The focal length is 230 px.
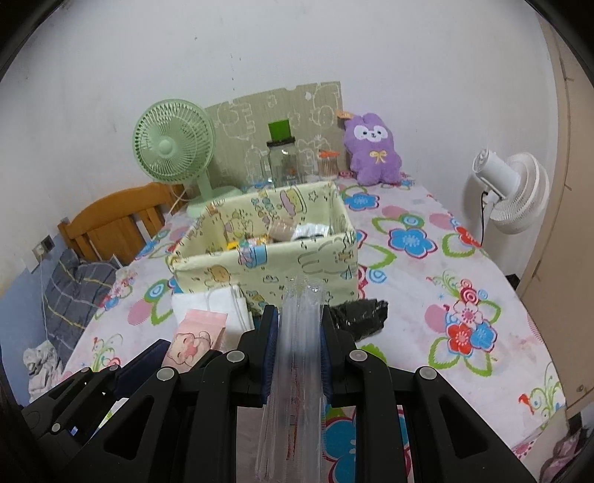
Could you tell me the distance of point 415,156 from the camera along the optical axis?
1.994 feet

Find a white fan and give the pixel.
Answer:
[513,190]

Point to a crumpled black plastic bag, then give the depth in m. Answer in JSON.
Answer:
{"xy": [358, 313], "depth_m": 0.207}

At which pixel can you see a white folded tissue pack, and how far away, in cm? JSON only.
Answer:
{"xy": [213, 304], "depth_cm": 20.2}

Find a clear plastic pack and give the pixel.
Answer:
[297, 344]

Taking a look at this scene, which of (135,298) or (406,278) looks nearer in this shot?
(406,278)

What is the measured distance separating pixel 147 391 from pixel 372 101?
730 millimetres

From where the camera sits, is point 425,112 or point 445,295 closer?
point 445,295

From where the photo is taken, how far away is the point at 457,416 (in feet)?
0.14

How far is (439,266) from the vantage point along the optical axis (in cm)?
27.1

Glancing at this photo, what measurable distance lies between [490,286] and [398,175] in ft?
1.25

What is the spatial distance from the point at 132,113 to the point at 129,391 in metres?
0.86

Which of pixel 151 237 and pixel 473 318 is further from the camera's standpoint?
pixel 151 237

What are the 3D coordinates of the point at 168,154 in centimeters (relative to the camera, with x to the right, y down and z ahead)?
(-28.4, -22.4, 42.2)

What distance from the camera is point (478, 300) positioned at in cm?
21.0

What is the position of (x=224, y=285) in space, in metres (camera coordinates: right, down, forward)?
(-0.074, 0.032, 0.228)

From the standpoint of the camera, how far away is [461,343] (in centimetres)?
17.7

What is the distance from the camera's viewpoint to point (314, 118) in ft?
1.88

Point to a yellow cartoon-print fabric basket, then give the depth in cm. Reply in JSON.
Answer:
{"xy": [267, 268], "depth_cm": 21.5}

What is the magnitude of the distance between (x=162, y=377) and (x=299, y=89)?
0.69 m

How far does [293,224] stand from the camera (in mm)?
336

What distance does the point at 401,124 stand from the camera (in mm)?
554
